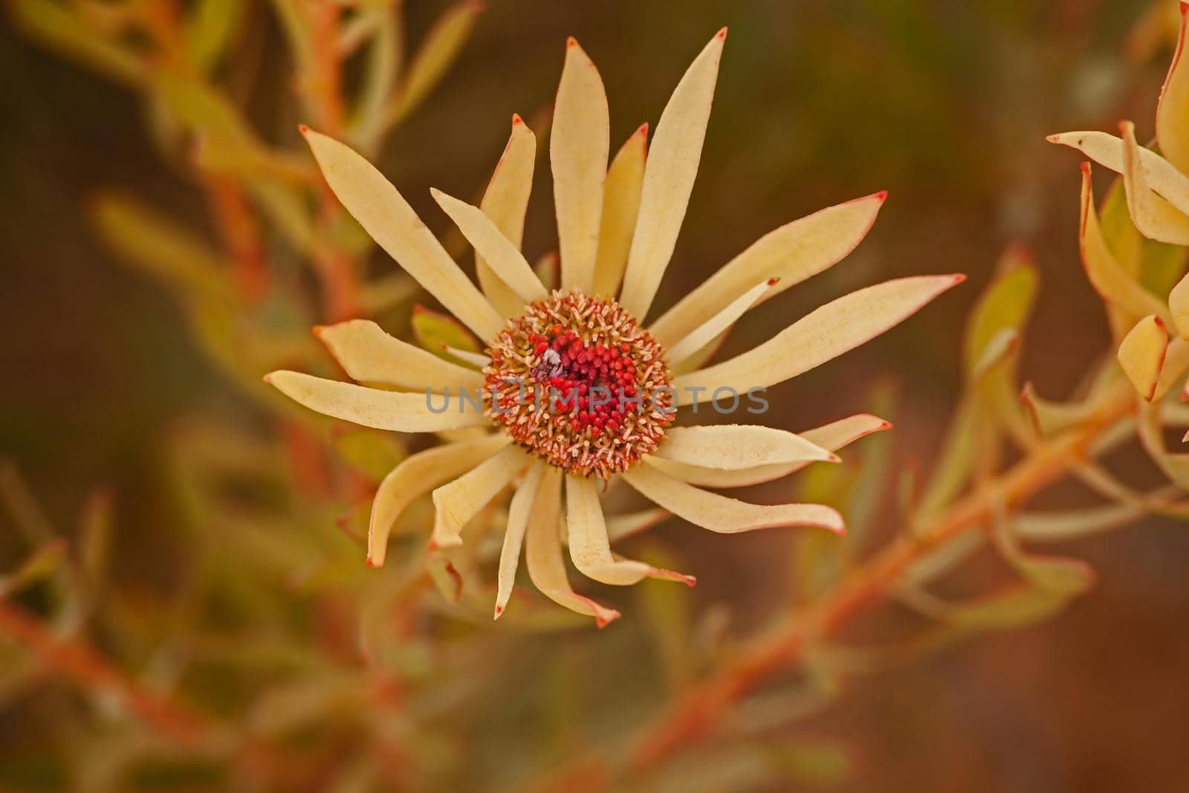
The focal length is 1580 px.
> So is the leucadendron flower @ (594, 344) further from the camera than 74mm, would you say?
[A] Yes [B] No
[A]
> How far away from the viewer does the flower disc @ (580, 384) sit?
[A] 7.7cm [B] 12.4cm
[B]
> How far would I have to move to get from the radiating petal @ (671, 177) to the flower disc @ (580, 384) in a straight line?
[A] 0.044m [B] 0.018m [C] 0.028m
[B]
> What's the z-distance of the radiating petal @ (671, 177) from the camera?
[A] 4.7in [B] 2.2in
[A]
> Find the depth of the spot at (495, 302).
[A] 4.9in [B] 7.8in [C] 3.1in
[A]
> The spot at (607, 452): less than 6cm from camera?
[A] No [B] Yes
[A]
